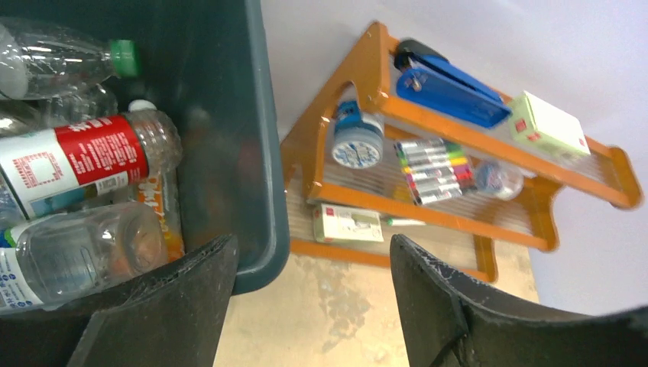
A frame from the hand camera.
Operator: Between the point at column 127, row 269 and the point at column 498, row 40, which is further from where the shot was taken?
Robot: The point at column 498, row 40, I'd say.
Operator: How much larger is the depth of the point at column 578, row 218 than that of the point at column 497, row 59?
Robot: The point at column 578, row 218 is 34.2 centimetres farther back.
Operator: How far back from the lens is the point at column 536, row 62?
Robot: Its depth is about 42.5 centimetres.
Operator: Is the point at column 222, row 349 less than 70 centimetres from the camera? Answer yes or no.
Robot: Yes
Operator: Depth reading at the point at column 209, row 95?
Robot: Looks like 26.1 centimetres.
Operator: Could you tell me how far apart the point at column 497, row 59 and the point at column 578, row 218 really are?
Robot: About 55.5 centimetres apart.
